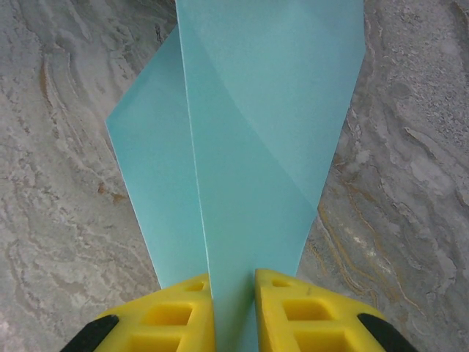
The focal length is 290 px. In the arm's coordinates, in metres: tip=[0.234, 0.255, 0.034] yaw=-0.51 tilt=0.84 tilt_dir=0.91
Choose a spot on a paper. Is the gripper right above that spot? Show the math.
Paper: at (256, 147)
Going straight down, the gripper lands at: (238, 284)
Gap right in the picture ≈ 0.006 m
Gap up in the picture ≈ 0.046 m
Picture right, in the arm's axes = (cos(yaw), sin(yaw)) = (cos(-0.51), sin(-0.51)) = (0.873, -0.488)
Picture up, in the arm's axes = (-sin(yaw), cos(yaw)) = (0.488, 0.873)
Move = gap right · picture right + gap up · picture up = 0.006 · (0.873, -0.488) + 0.046 · (0.488, 0.873) = (0.028, 0.037) m
Goal = tip + move = (0.234, 0.255) + (0.028, 0.037) = (0.262, 0.292) m
Distance to move = √(0.028² + 0.037²) = 0.046 m
Lined up (within 0.02 m)? 0.046 ≥ 0.02, so no
